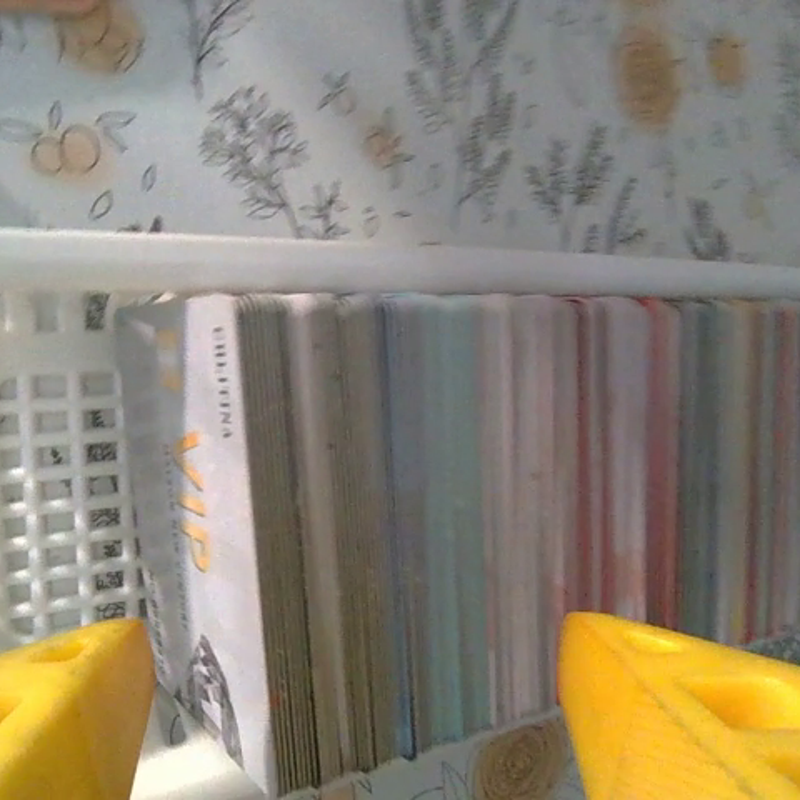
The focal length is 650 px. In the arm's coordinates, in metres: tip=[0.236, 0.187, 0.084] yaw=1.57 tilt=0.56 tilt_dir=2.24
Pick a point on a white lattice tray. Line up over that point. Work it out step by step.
White lattice tray: at (312, 257)
Going straight down, the gripper lands at: (315, 610)
Offset right in the image ≈ 0.007 m
Offset up in the image ≈ 0.058 m
Image right, in the arm's axes = (cos(yaw), sin(yaw)) = (cos(1.57), sin(1.57)) = (0.001, 1.000)
Image up, in the arm's axes = (-sin(yaw), cos(yaw)) = (-1.000, 0.001)
Move = offset right * image right + offset up * image up = 0.007 * (0.001, 1.000) + 0.058 * (-1.000, 0.001) = (-0.058, 0.007) m
Target = tip + move = (0.236, 0.187) + (-0.058, 0.007) = (0.178, 0.194) m
Distance to move = sqrt((-0.058)^2 + 0.007^2) = 0.058 m
Already lined up (within 0.02 m)? 0.058 >= 0.02, so no
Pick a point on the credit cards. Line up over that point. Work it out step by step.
Credit cards: at (477, 534)
Going straight down, the gripper lands at: (315, 610)
Offset right in the image ≈ 0.032 m
Offset up in the image ≈ 0.008 m
Image right, in the arm's axes = (cos(yaw), sin(yaw)) = (cos(1.57), sin(1.57)) = (0.001, 1.000)
Image up, in the arm's axes = (-sin(yaw), cos(yaw)) = (-1.000, 0.001)
Move = offset right * image right + offset up * image up = 0.032 * (0.001, 1.000) + 0.008 * (-1.000, 0.001) = (-0.008, 0.032) m
Target = tip + move = (0.236, 0.187) + (-0.008, 0.032) = (0.228, 0.219) m
Distance to move = sqrt((-0.008)^2 + 0.032^2) = 0.033 m
Already lined up (within 0.02 m)? 0.033 >= 0.02, so no
